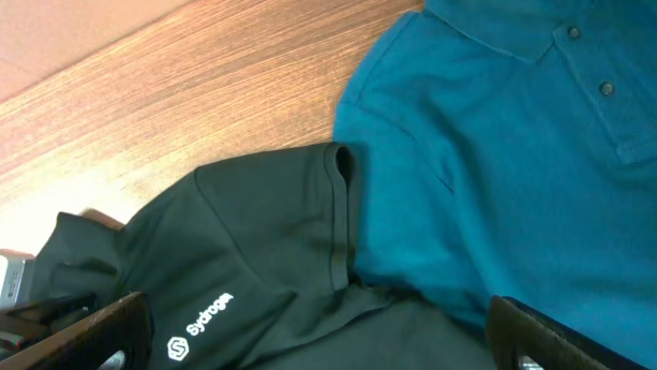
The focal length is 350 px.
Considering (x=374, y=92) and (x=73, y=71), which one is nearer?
(x=374, y=92)

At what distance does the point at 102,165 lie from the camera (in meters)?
0.398

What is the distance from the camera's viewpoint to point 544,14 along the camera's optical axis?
331 millimetres

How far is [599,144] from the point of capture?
12.07 inches

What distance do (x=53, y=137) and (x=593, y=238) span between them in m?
0.583

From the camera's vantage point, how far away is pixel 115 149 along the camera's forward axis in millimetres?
398

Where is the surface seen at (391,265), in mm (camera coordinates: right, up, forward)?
(59, -75, 324)

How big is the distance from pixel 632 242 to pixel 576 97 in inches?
5.30

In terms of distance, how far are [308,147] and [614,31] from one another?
306 mm

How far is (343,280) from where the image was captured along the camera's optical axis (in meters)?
0.320

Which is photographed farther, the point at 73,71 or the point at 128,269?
the point at 73,71

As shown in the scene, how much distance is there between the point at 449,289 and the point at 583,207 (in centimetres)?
13.5

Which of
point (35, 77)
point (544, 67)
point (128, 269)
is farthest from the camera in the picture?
point (35, 77)

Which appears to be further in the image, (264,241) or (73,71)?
(73,71)

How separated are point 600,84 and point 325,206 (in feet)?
0.908

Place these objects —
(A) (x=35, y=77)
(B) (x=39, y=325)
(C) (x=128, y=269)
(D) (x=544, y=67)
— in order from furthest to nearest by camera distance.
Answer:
(A) (x=35, y=77), (C) (x=128, y=269), (D) (x=544, y=67), (B) (x=39, y=325)

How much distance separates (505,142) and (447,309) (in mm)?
161

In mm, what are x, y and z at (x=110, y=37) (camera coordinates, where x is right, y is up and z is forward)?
(-259, 176, 408)

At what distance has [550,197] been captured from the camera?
30.6 centimetres

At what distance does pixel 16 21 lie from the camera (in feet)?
1.132

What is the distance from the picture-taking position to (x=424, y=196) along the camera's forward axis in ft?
1.074

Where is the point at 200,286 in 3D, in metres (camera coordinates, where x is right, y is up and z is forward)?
(-0.129, -0.103, 0.349)

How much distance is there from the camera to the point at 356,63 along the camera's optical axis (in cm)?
36.2
